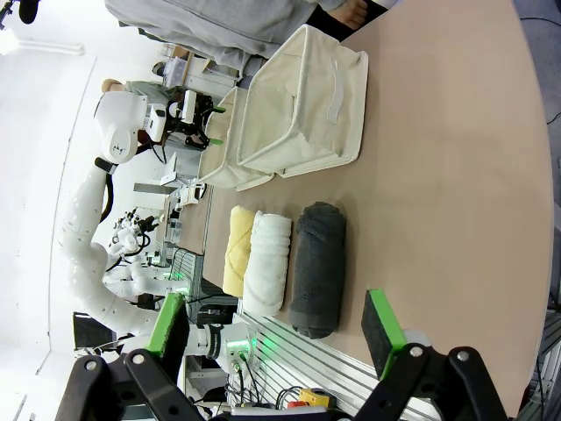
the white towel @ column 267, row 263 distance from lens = 24.6 inches.
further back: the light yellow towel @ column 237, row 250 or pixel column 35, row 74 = Pixel column 35, row 74.
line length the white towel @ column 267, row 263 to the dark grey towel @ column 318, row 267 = 7.1 inches.
